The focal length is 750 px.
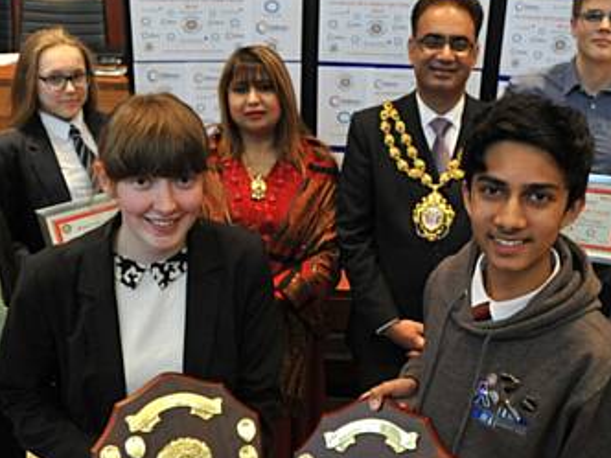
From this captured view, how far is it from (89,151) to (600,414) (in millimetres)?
1623

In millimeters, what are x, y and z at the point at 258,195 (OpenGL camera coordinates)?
(-130, 90, -2089)

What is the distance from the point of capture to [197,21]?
3121 mm

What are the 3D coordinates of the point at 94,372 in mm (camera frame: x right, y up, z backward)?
(-389, -266, -1374)

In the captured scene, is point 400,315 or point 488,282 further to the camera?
point 400,315

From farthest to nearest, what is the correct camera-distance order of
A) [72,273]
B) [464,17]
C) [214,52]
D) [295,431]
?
[214,52]
[295,431]
[464,17]
[72,273]

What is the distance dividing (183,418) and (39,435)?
30cm

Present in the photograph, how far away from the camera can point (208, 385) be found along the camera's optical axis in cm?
135

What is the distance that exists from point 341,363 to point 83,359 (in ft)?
6.89

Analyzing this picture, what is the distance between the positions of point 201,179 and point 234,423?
1.47ft

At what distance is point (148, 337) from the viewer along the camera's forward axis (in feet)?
4.64

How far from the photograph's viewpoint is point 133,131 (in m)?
1.32

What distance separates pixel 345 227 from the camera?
211 cm

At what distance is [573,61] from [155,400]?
1.60 meters

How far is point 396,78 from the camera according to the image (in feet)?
10.3

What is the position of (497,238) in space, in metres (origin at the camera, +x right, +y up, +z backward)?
(0.29, -0.01, -1.13)

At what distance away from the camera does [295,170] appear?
2.13 metres

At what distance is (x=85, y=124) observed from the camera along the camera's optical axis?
2264 mm

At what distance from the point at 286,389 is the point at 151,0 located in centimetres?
175

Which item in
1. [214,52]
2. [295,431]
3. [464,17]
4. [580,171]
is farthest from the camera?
[214,52]

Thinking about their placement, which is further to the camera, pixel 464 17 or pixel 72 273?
pixel 464 17

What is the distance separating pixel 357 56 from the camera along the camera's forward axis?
3.12 metres
